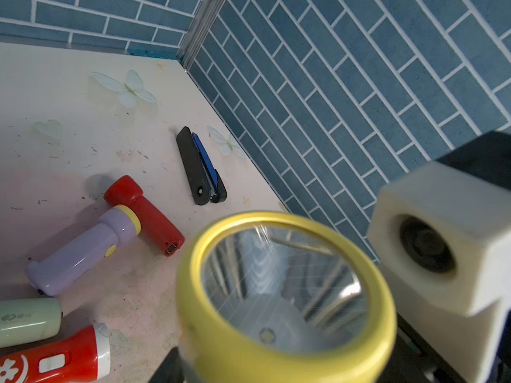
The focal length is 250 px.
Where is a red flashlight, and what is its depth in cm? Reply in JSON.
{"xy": [124, 192], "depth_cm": 33.4}
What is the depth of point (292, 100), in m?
0.59
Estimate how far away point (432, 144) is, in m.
0.49
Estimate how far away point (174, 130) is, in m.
0.51
